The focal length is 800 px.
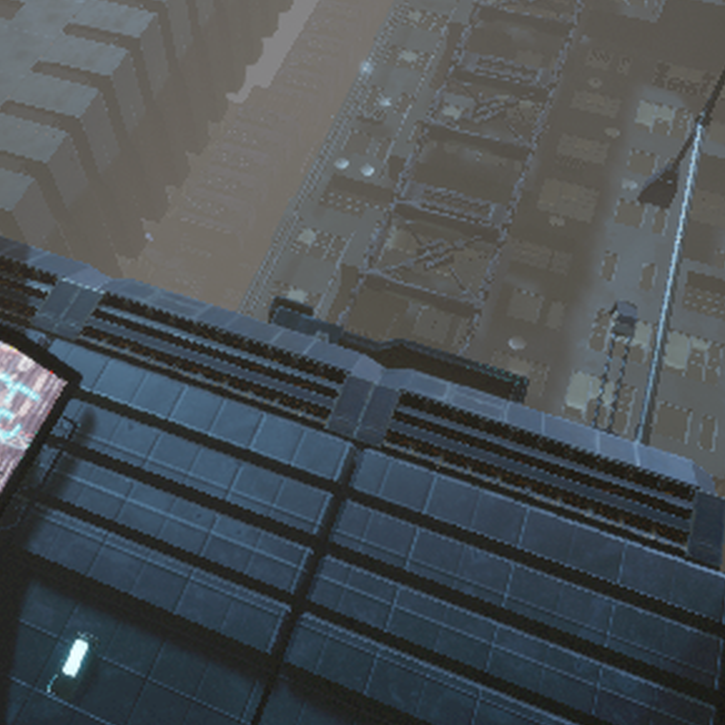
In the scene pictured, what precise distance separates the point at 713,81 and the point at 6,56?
34.2 meters

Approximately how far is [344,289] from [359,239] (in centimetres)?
219

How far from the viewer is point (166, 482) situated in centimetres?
1304

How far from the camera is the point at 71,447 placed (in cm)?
1327

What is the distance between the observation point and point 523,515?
13.0 m

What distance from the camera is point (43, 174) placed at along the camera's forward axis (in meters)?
35.5

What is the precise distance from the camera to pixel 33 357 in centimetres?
1295

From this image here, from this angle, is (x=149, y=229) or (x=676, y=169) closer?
(x=676, y=169)

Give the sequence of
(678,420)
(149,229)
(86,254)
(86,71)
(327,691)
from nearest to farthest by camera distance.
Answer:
(327,691), (678,420), (86,71), (86,254), (149,229)

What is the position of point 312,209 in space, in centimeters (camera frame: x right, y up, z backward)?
(-229, 661, -3400)

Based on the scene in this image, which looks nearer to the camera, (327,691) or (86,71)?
(327,691)

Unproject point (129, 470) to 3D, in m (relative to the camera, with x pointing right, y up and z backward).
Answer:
(-3.94, -1.77, -13.14)

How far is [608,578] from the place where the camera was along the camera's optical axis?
12.6 m

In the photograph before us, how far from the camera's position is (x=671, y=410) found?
30298 millimetres

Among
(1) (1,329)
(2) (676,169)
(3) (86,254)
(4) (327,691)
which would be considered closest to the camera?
(4) (327,691)

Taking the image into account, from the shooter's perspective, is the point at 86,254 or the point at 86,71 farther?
the point at 86,254

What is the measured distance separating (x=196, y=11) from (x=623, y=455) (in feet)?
129

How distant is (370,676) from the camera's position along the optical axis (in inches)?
463

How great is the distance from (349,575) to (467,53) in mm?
28796

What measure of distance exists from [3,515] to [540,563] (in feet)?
27.9

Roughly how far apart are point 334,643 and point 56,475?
17.2ft

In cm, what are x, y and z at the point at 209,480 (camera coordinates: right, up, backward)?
(-256, -190, -1304)

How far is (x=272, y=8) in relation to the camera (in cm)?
5491
